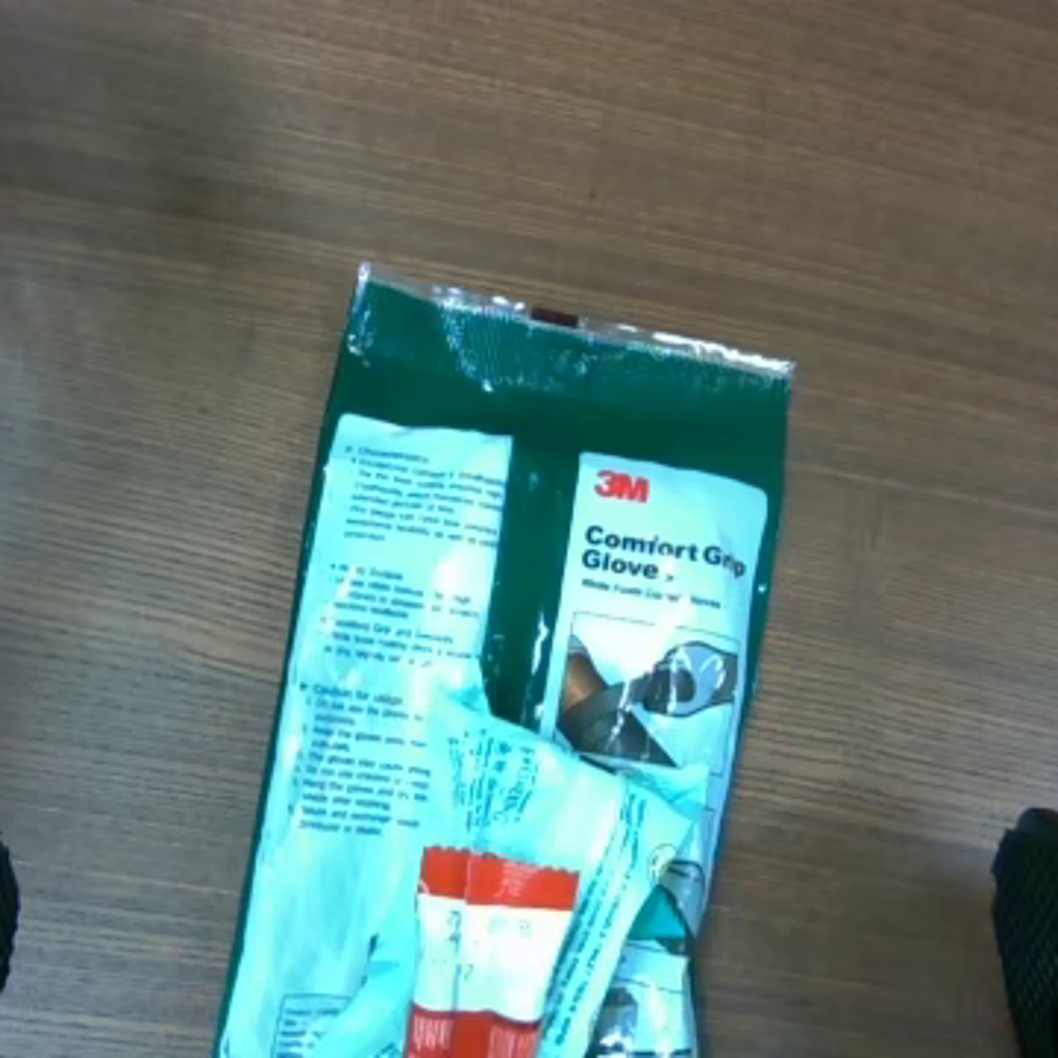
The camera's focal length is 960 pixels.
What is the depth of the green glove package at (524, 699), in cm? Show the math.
True span: about 12.6 cm
Edges: (288, 659), (737, 736)
Span in pixels = sqrt((737 - 288)^2 + (736 - 659)^2) = 456 px
Depth = focal length * true span / span in pixels = 960 * 12.6 / 456 = 26.5 cm
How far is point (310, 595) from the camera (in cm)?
26.2
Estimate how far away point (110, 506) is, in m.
0.269
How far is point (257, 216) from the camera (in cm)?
28.9
